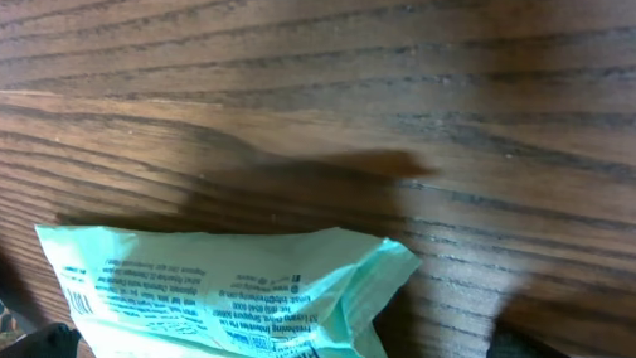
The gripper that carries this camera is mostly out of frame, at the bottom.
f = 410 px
side offset from the jaws to the teal packet at column 224, row 318: left: 16 mm
up/down move to align with the teal packet at column 224, row 318 (tool frame): up: 8 mm
